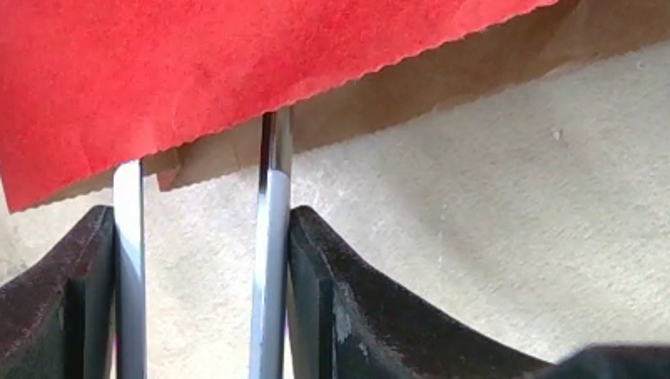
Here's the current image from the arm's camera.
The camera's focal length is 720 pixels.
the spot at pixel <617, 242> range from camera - 189 mm
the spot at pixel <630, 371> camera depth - 38 mm
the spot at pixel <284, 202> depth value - 137 mm
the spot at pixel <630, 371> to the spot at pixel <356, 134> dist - 173 mm
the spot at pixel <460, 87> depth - 198 mm
